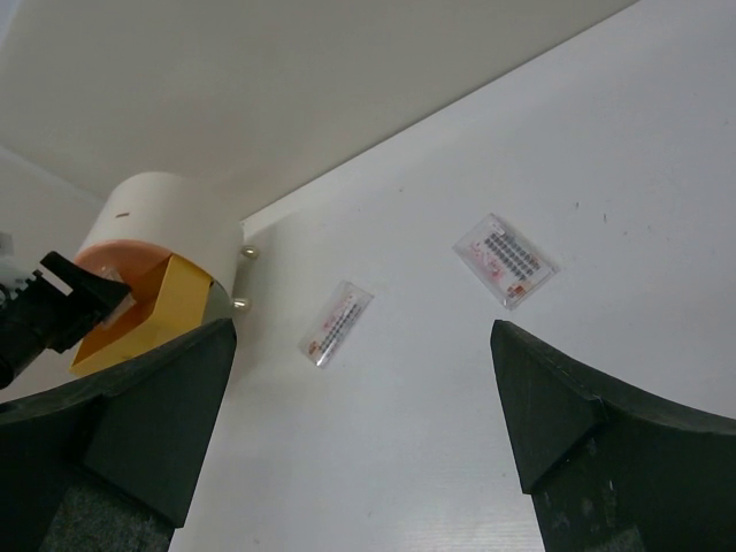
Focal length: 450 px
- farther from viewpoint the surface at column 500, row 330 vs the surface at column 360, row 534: surface at column 360, row 534
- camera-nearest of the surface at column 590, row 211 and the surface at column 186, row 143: surface at column 590, row 211
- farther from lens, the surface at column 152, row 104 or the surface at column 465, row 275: surface at column 152, row 104
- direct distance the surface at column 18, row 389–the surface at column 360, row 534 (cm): 66.0
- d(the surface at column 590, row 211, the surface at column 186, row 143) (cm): 69.5
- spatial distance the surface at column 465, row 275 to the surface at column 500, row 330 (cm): 39.1
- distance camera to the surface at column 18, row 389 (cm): 74.6
